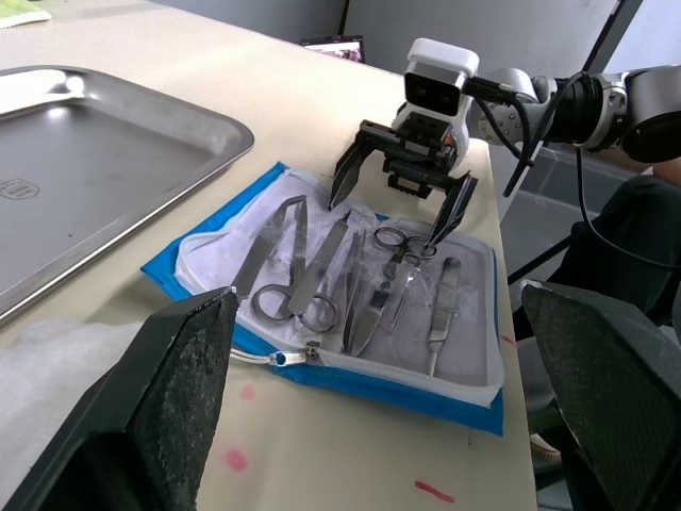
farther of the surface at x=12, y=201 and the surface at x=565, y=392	surface at x=12, y=201
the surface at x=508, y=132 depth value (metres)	0.356
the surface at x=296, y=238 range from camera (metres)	0.274
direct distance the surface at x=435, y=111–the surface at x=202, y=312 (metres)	0.272
